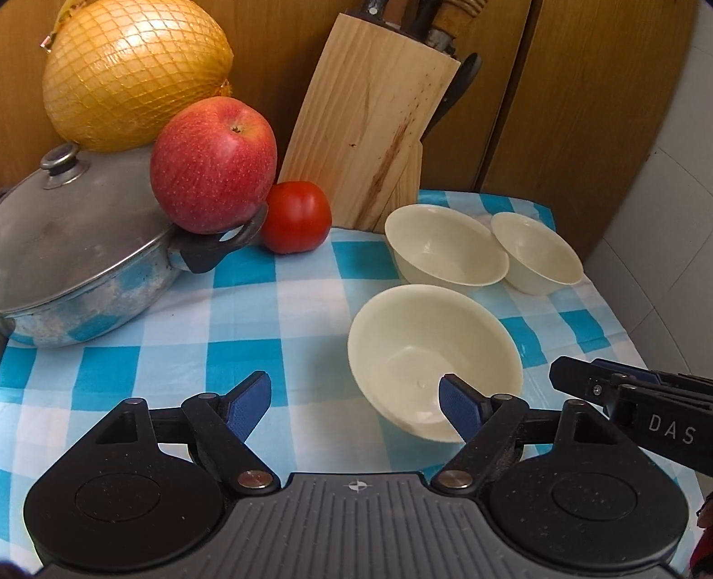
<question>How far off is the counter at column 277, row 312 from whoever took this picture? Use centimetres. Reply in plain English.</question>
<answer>The range from the camera to the counter at column 277, row 312 is 26.7 centimetres.</answer>
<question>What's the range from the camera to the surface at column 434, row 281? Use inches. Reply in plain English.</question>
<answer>The surface at column 434, row 281 appears at a camera distance of 10.4 inches.</answer>
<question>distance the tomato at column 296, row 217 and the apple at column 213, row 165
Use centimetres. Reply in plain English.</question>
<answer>The segment joining the tomato at column 296, row 217 and the apple at column 213, row 165 has a length of 12.4 centimetres.</answer>
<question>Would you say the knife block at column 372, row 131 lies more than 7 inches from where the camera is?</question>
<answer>yes</answer>
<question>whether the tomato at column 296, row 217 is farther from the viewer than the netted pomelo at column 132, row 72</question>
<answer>yes</answer>
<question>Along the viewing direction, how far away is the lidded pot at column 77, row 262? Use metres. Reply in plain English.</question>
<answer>The lidded pot at column 77, row 262 lies at roughly 0.156 metres from the camera.</answer>
